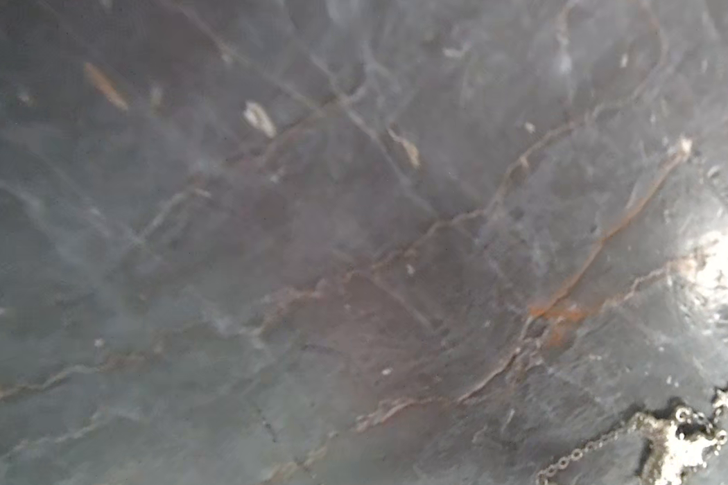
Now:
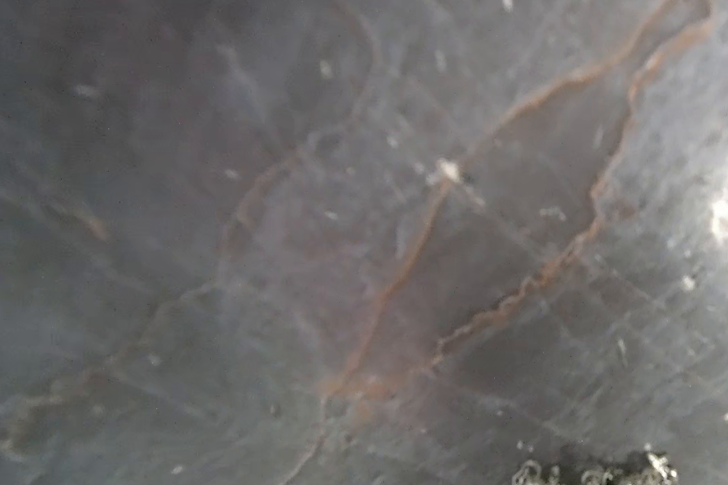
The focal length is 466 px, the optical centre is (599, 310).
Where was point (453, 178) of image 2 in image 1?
[686, 151]
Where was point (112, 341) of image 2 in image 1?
[384, 250]
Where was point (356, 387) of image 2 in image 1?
[559, 313]
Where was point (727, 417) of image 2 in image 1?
out of view
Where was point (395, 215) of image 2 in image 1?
[636, 174]
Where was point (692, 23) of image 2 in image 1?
out of view
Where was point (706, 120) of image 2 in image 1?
out of view
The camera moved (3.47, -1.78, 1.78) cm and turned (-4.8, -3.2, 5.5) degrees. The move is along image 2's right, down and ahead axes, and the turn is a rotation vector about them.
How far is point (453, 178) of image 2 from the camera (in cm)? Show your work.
Same point in image 1: (686, 151)
Lens distortion: small, but non-square pixels can throw off triangulation
Estimated depth: about 5.8 cm
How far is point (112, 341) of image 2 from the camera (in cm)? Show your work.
Same point in image 1: (384, 250)
Lens distortion: small
Without the rotation = (384, 250) rotated by (4.8, 3.2, -5.5) degrees = (406, 231)
Shift in x = 406 - 112 = 294 px
Pixels from centre = 406 - 599 = -193 px
Depth = (focal length * move right - pixels from centre * move ahead) / shift = (466 * 3.47 - (-193) * 1.78) / 294 = (1617.02 - (-343.54)) / 294 = 1960.56 / 294 = 6.7 cm
